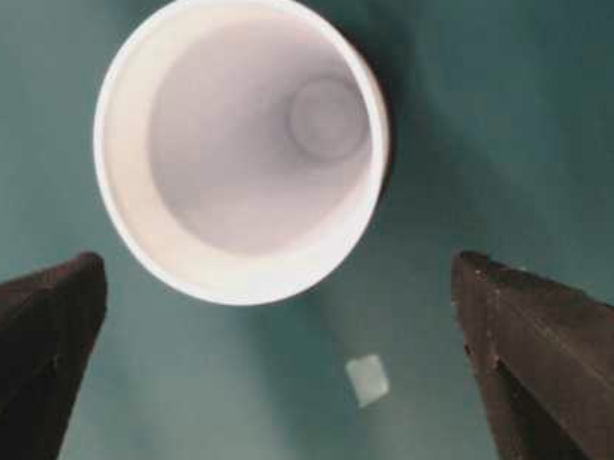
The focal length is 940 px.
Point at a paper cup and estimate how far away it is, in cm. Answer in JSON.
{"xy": [244, 145], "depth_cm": 29.9}
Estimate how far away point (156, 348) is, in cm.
34.4
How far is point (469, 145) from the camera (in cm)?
31.9
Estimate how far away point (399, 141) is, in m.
0.321
